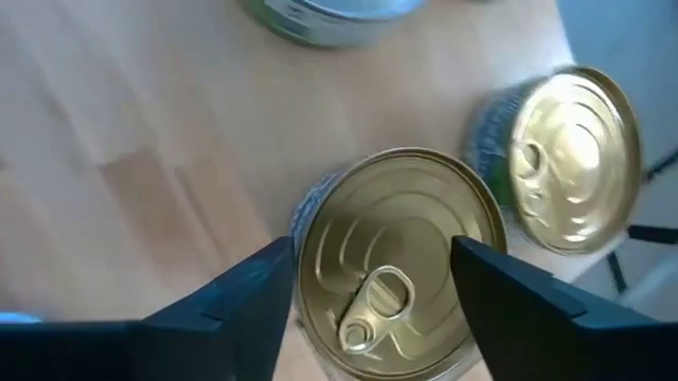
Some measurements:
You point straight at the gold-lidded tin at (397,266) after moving 13 mm right and 32 mm down.
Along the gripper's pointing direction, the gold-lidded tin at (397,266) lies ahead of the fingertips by 40 mm.
